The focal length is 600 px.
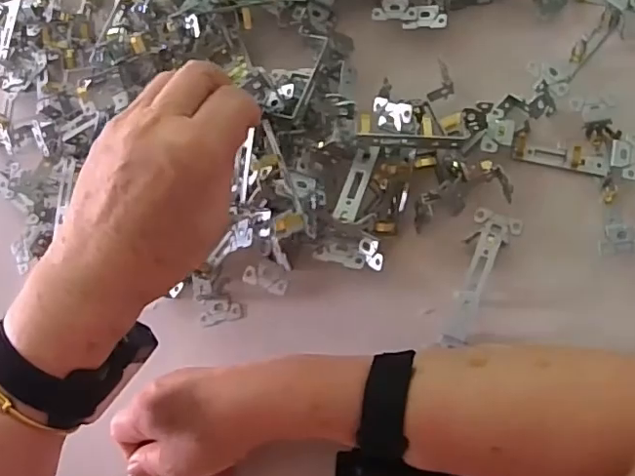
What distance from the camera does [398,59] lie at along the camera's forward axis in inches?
16.53

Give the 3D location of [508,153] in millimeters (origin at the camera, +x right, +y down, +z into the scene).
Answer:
(127, -55, 384)

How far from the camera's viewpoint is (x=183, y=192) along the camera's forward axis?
27.0cm

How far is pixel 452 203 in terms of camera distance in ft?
1.294

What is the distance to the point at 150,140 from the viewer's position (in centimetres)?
27.1

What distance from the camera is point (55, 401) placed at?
28.6 cm

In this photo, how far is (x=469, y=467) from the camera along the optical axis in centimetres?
30.3

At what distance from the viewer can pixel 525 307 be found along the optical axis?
367 mm

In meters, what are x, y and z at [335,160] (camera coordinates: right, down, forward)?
(0.012, -0.051, 0.394)

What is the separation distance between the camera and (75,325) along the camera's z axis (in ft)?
0.863

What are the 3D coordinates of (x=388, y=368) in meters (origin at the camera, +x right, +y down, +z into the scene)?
(0.039, 0.071, 0.322)

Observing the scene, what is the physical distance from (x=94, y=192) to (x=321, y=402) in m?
0.161

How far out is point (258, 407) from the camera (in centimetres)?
32.4

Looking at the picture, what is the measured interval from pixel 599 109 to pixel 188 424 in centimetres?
32.3
